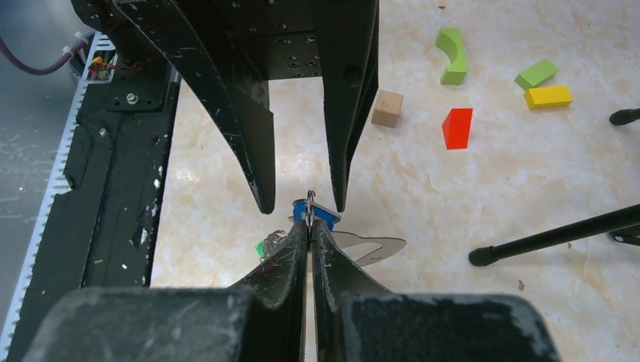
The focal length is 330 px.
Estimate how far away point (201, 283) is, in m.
0.334
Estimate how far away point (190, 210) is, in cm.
36.4
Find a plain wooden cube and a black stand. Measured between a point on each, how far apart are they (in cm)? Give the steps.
Plain wooden cube: pixel (386, 108), depth ~ 38.0 cm
Black stand: pixel (559, 234), depth ~ 26.4 cm
Gap across the image ~ 17.5 cm
Depth gap = 38.0 - 26.4 = 11.6 cm
Straight-line distance = sqrt(gap across the image**2 + depth gap**2) = sqrt(17.5**2 + 11.6**2) = 21.0 cm
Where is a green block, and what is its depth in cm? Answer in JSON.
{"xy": [536, 73], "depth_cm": 42.1}
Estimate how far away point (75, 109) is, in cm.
40.9
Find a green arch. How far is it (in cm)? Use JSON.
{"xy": [451, 55], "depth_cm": 43.8}
